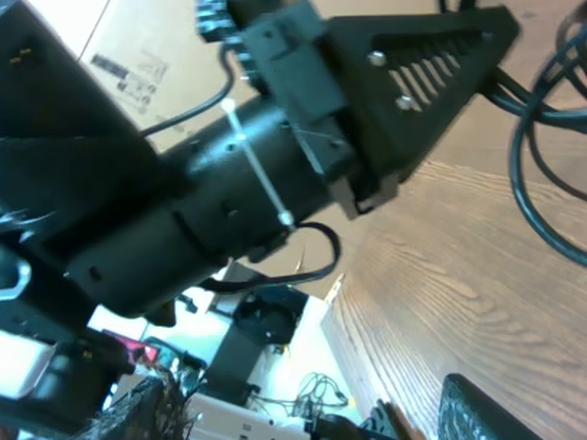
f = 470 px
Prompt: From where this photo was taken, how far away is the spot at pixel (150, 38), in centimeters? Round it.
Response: 91

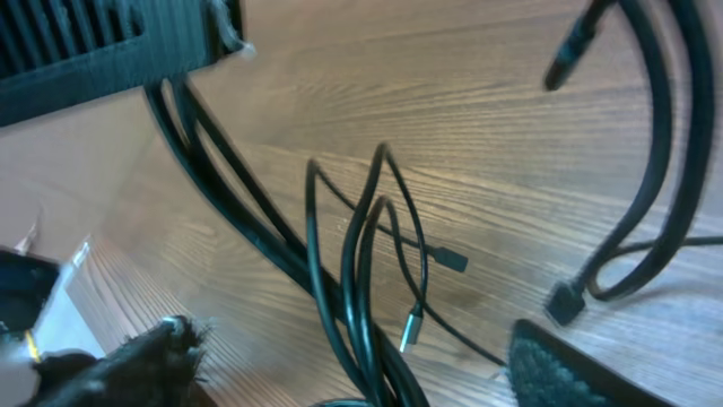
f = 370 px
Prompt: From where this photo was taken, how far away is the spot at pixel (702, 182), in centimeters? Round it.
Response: 27

